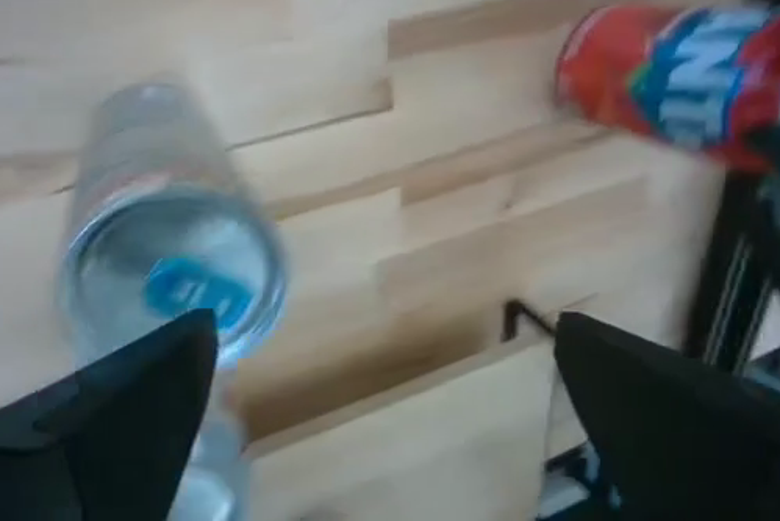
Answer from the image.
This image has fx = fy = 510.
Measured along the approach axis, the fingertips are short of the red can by 0.13 m.
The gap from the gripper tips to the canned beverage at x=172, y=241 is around 0.05 m.
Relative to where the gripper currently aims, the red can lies 0.14 m to the right and 0.05 m up.
